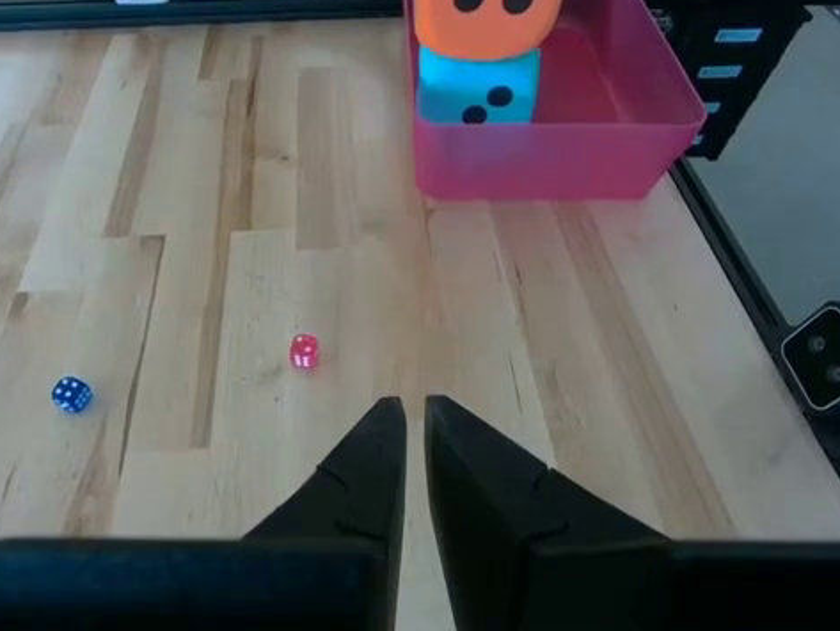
- Based on this wrist cam shot, is the pink tray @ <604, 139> left of where the TCP is now? Answer in JSON.
- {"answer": false}
- In the gripper's frame, where vertically is the teal die @ <475, 91> compared with the gripper's line of pointing? Answer in millimetres. Answer in JSON. Use signs: + is down.
- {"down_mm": -66}
- Calculate the end-effector-frame translation, excluding approach, that aligns the gripper with the orange die @ <475, 25>. Answer in millimetres. Answer in JSON. Use signs: + is right and down.
- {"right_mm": 54, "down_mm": -101}
- how much do we shift the wrist sideways to center the fingers on the teal die @ <475, 91>
Answer in millimetres. Answer in JSON. Positive means right.
- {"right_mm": 62}
- What vertical offset, in the gripper frame, lies between the pink tray and the gripper's approach axis? Answer in millimetres. Answer in JSON. Use signs: + is down.
- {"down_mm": -37}
- how much further forward from the gripper tips to the orange die @ <475, 25>
Answer in millimetres. Answer in JSON.
- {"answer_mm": 277}
- i need the depth for the teal die @ <475, 91>
Answer in millimetres. Answer in JSON.
- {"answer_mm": 379}
